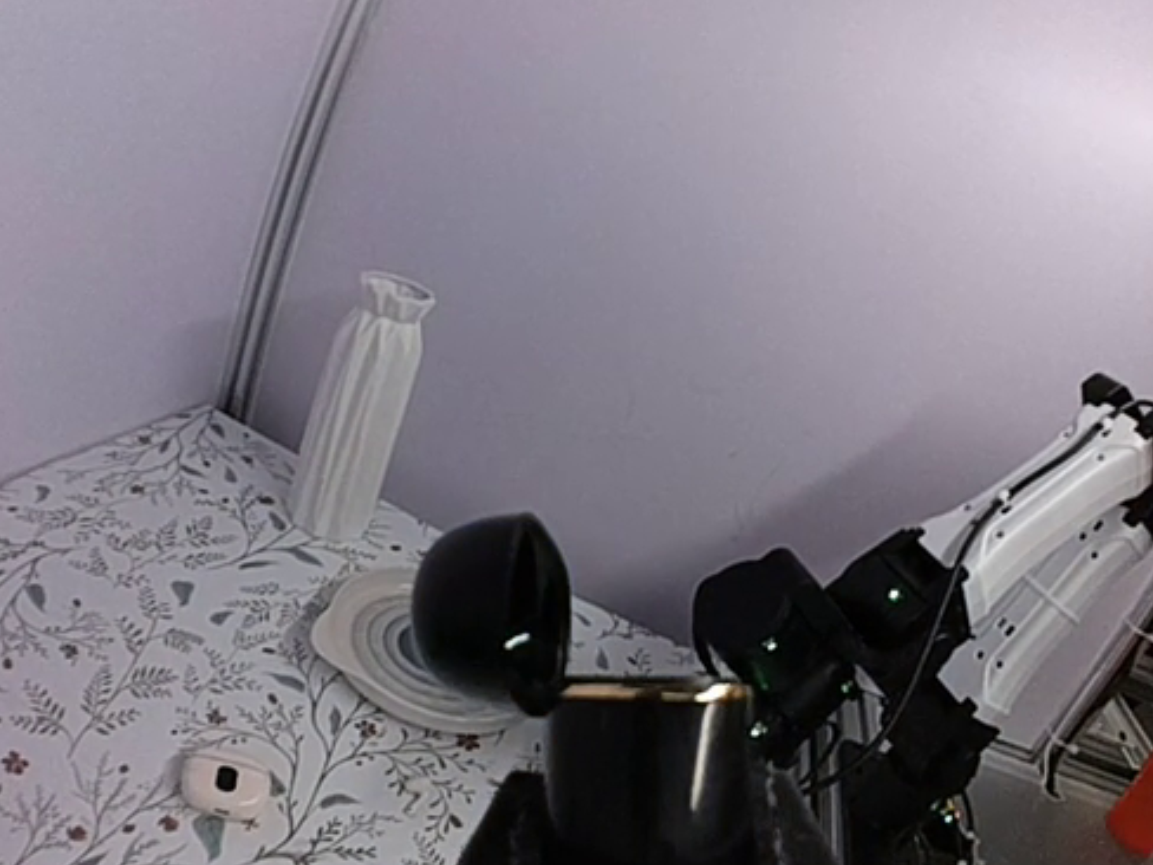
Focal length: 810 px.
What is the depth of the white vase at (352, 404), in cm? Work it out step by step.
True span ~ 7.7 cm
Edge pixels: (318, 394), (402, 420)
Span in pixels = sqrt((402 - 318)**2 + (420 - 394)**2) = 88 px
Distance from the camera = focal length * true span / span in pixels = 810 * 7.7 / 88 = 70.9 cm
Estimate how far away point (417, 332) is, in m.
0.664
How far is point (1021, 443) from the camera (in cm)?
72.4
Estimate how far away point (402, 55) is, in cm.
75.3
